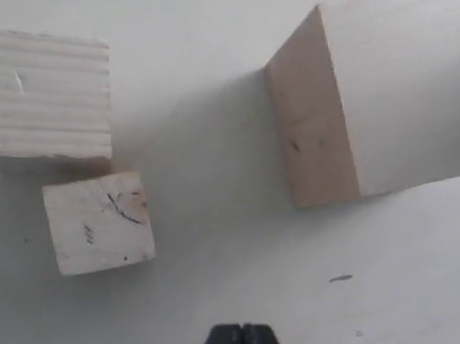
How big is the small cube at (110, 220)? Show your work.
Real span ≈ 3.9 cm
Edge pixels: (51, 232), (147, 213)
Span in pixels = √((147 − 51)² + (232 − 213)²) = 98 px
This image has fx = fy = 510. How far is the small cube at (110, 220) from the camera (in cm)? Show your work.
Depth = focal length × real span ÷ span in pixels = 510 × 3.9 ÷ 98 = 20.3 cm
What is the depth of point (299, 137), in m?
0.240
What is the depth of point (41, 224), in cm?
24.7
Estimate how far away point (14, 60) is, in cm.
20.0
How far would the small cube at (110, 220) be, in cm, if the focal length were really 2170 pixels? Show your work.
Depth = focal length × real span ÷ span in pixels = 2170 × 3.9 ÷ 98 = 86.4 cm
